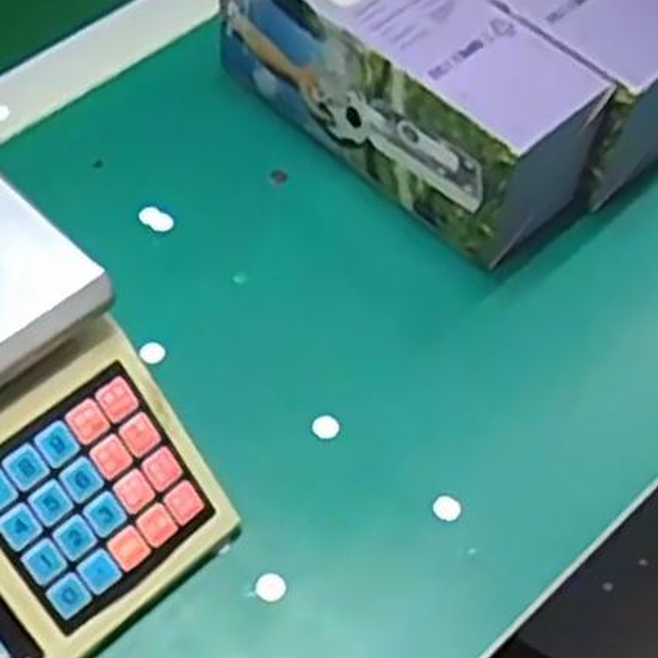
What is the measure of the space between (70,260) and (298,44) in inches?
7.56

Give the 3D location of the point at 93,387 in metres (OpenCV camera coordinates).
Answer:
(-0.088, 0.022, 0.400)

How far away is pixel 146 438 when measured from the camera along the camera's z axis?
41.0cm

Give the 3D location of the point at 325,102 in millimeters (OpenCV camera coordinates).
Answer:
(-2, -110, 536)

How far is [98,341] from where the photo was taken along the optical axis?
401 mm

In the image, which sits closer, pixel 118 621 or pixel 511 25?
pixel 118 621

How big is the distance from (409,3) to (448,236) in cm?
10.9

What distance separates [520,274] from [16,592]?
34.6 cm

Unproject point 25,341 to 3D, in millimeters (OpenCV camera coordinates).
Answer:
(-107, 4, 376)

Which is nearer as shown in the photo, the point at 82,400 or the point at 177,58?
the point at 82,400

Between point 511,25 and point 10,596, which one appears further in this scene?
point 511,25

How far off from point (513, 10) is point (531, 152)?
0.066 meters

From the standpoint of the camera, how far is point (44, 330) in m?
0.378

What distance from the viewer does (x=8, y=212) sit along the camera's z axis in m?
0.397

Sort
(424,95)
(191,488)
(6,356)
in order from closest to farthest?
1. (6,356)
2. (191,488)
3. (424,95)

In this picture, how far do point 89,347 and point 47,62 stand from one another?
8.85 inches

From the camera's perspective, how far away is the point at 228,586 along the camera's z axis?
42.5 cm

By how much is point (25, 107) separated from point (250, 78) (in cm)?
11.9

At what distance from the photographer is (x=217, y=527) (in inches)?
16.77

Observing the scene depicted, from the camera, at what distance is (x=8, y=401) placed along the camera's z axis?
0.382m

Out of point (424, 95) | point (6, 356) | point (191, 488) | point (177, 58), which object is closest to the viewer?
point (6, 356)

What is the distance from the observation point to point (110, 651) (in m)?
0.408

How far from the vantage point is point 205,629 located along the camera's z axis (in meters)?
0.414
